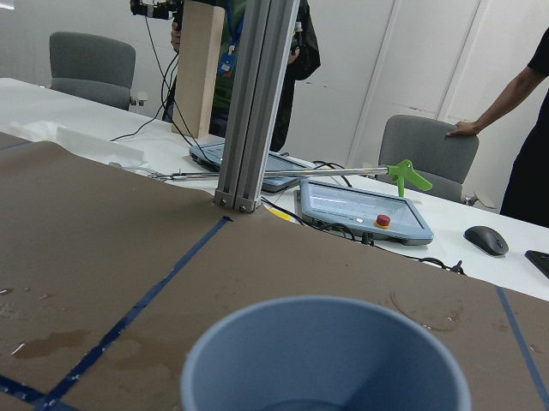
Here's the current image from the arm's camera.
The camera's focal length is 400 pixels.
For this image, determine the depth of the spot at (360, 66). Use feet. A rough figure will do.
8 feet.

Give me the depth of the spot at (159, 134). Use feet. A rough figure will do.
4 feet.

Given the spot at (525, 16) and the spot at (225, 203), return the one closer to the camera.
The spot at (225, 203).

How much distance separates the camera from the spot at (491, 76)? Use feet. A rough figure will do.
7 feet.

How far are the spot at (525, 16) and the spot at (225, 203) from each other? Use feet. A rough figure will do.
7 feet.

Distance, the spot at (206, 32) to the spot at (160, 285)? Use feet. A rough figure will do.
3 feet.

Seen from the camera, which is farther off, the spot at (160, 285) or the spot at (206, 32)?
The spot at (206, 32).

Kindly provide the distance between the spot at (360, 66) and the spot at (491, 76). Use feet. A rough figure will do.
2 feet.

